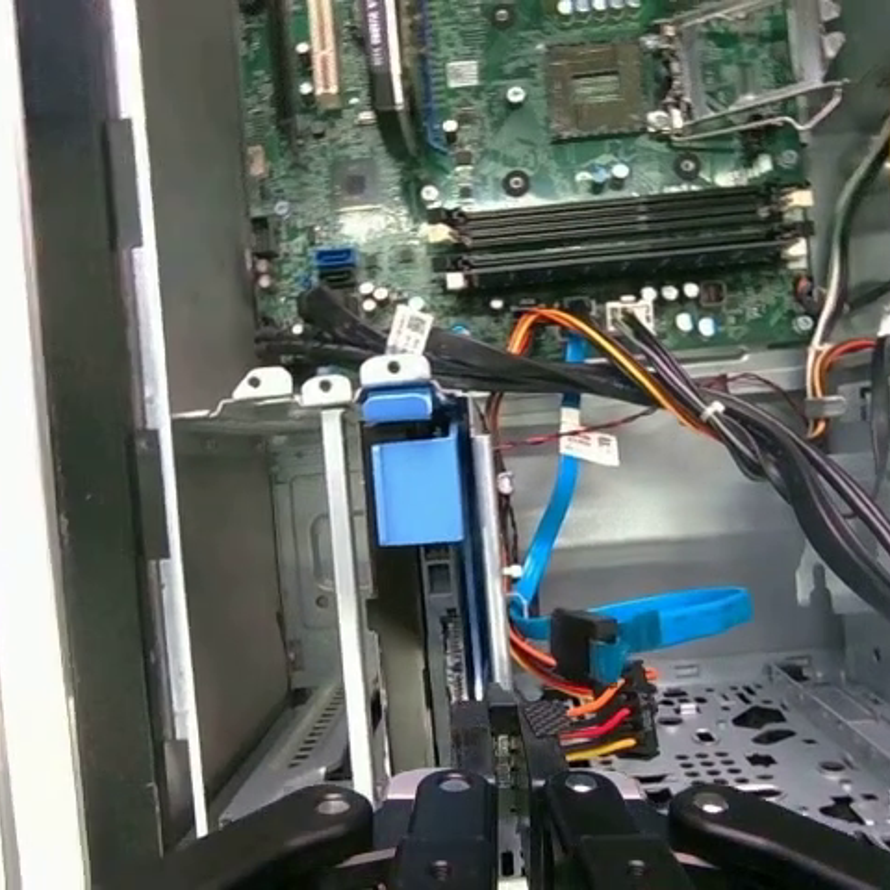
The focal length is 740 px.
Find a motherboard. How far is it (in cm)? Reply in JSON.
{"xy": [471, 162], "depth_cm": 32.7}
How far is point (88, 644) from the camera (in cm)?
17.4
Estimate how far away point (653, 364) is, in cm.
27.5
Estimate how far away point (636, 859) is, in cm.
8.9
